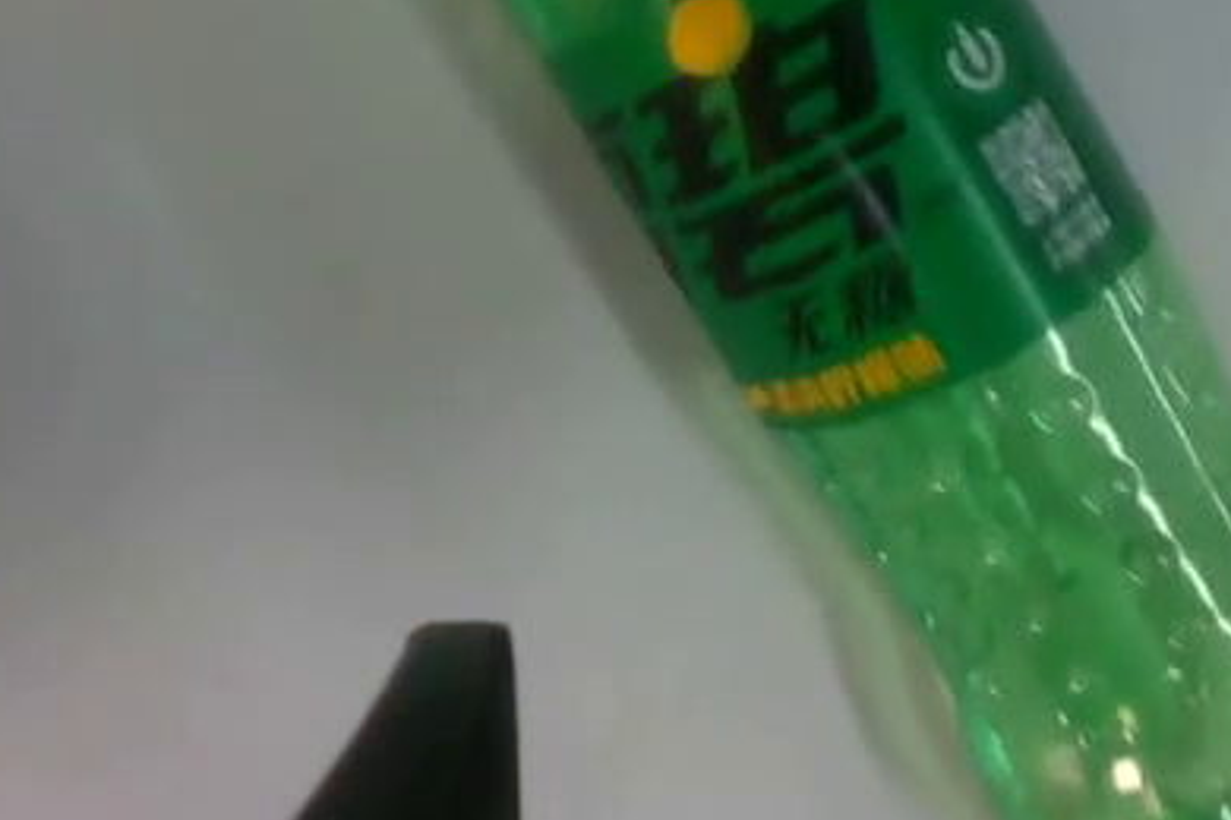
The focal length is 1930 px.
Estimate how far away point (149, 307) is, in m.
0.26
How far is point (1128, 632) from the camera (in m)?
0.25
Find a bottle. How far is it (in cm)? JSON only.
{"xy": [774, 14], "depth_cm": 23.0}
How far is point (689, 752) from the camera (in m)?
0.29
